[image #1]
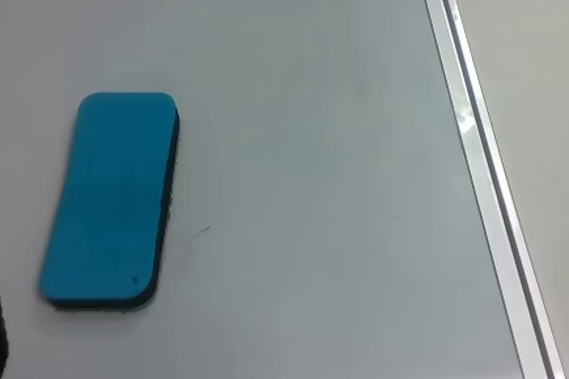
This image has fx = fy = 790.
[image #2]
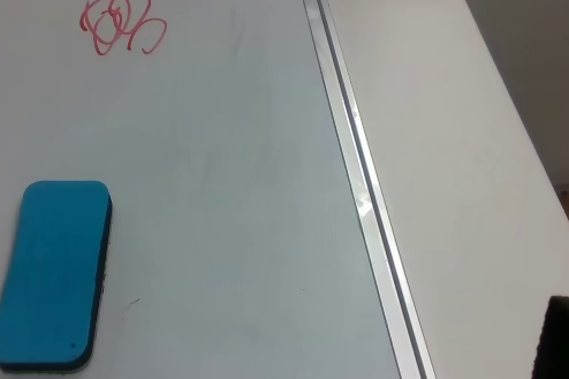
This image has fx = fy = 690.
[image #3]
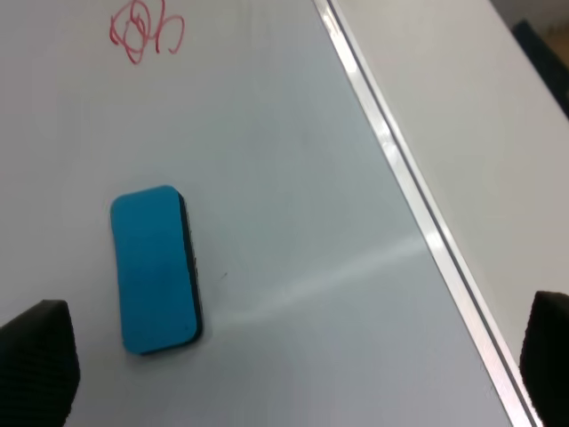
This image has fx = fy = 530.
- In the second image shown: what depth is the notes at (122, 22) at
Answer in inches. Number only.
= 22.6
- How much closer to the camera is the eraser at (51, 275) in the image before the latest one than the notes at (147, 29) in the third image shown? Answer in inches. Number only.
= 4.0
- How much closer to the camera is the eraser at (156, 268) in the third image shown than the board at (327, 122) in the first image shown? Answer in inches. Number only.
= 2.5
